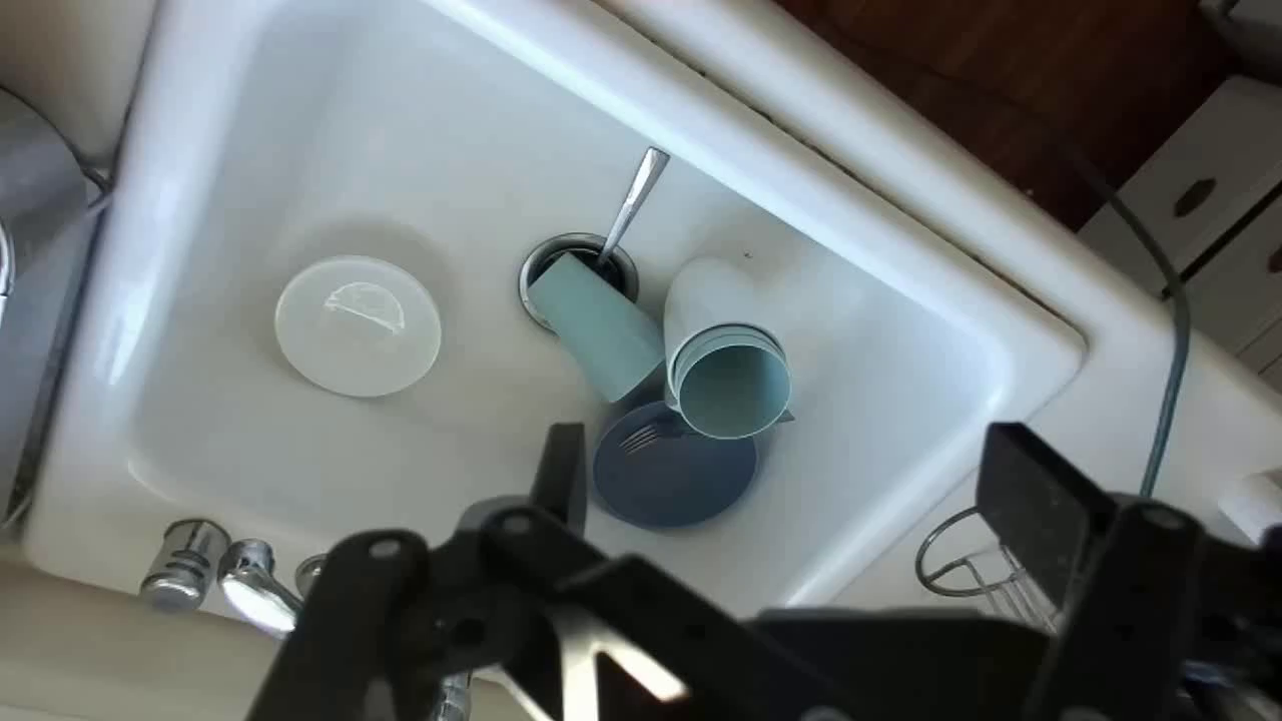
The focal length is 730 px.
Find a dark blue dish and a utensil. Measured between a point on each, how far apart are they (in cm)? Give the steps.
Dark blue dish: at (676, 477), depth ≈ 80.8 cm
Utensil: at (637, 194), depth ≈ 64.7 cm
Offset in the image plane ≈ 27.7 cm
Depth offset = 80.8 − 64.7 = 16.1 cm
Straight-line distance = √(offset in the image plane² + depth offset²) = √(27.7² + 16.1²) = 32.0 cm
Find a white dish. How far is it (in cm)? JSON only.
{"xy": [360, 325], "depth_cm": 67.0}
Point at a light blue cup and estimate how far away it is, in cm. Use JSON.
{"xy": [598, 325], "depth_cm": 65.7}
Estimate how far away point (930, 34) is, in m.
1.285
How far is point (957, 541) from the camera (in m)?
0.680
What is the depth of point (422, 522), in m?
0.656
